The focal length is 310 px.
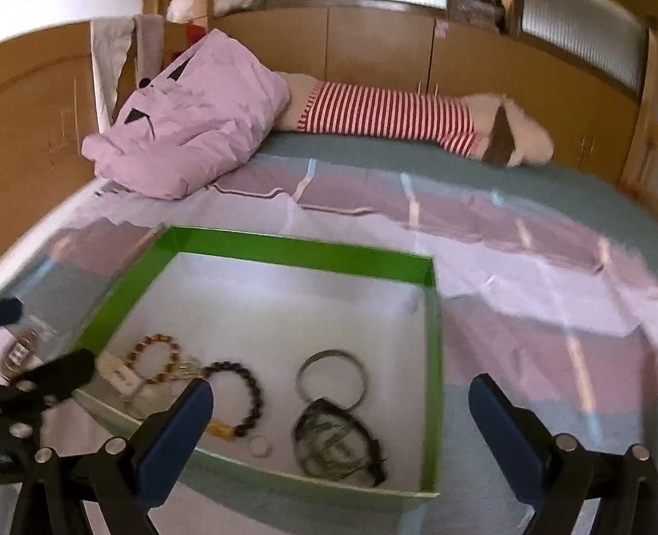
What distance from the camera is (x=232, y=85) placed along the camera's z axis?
634 millimetres

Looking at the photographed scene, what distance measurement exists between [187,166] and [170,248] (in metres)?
0.273

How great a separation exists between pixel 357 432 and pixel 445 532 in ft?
0.340

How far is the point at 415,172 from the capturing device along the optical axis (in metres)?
0.647

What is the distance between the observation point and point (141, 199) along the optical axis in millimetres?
522

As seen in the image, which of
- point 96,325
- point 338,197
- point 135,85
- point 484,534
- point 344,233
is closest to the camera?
point 484,534

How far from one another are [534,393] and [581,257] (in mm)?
346

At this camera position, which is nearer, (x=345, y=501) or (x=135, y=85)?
(x=345, y=501)

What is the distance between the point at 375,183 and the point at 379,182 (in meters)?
0.011

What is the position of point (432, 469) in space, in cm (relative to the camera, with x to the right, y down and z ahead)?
(5.5, 10.7, 13.2)

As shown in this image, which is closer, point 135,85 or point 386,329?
point 386,329

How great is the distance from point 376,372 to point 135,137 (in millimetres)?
636

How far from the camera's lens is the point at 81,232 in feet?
1.389

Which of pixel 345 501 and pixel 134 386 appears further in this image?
pixel 134 386

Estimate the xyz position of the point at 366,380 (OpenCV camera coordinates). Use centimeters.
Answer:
(3.1, 9.3, 24.5)

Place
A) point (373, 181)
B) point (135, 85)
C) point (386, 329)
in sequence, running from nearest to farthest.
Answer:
1. point (386, 329)
2. point (373, 181)
3. point (135, 85)

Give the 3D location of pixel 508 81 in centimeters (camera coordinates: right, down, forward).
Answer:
(66.1, -72.4, 87.3)

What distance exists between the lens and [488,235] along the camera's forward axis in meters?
0.444

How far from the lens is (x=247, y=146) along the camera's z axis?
638 millimetres

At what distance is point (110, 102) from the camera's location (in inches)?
21.98

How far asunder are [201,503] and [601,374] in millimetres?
410

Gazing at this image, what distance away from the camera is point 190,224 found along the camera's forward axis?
0.447 meters

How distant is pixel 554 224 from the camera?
1.584 feet
